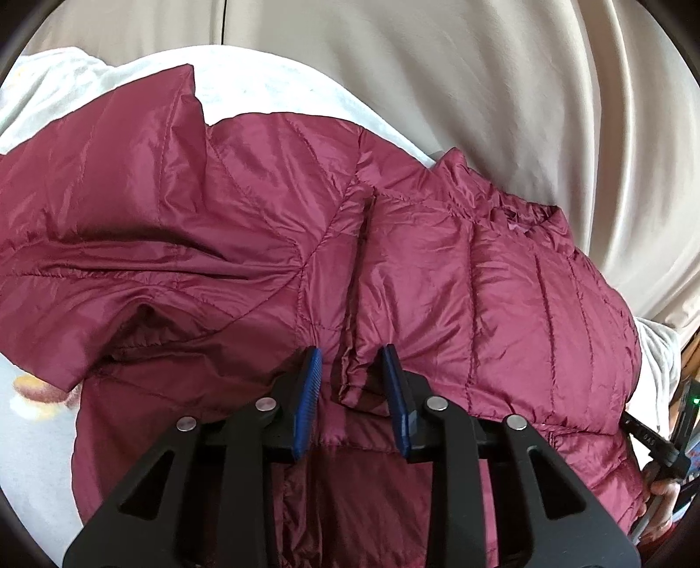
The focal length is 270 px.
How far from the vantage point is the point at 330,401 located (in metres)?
0.113

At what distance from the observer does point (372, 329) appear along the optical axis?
0.124 m

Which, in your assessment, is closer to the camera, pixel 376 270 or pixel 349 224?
pixel 376 270

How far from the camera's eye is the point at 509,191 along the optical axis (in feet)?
0.900

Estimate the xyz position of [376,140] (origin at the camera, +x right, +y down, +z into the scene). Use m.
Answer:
(0.021, -0.121, 0.202)

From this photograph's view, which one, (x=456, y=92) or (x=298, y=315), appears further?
(x=456, y=92)

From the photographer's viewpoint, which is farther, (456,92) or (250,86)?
(456,92)

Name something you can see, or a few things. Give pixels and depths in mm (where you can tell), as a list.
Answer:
- maroon puffer jacket (437, 262): 152 mm
- pale fleece blanket (39, 445)
- collar (529, 214): 254 mm
- beige cloth backdrop (481, 78): 178 mm

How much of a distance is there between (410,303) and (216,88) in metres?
0.223

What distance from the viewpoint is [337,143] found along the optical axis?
0.575 feet

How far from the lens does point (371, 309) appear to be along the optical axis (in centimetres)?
12.8

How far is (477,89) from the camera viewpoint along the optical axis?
18.9 centimetres

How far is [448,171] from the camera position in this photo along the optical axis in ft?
0.778

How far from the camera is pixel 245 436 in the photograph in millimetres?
61

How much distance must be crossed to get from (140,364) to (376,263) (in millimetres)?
127

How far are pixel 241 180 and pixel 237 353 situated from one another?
91 mm

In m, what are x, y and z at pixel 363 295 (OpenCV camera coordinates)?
(0.006, 0.005, 0.130)

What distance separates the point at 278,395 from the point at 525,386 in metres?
0.136
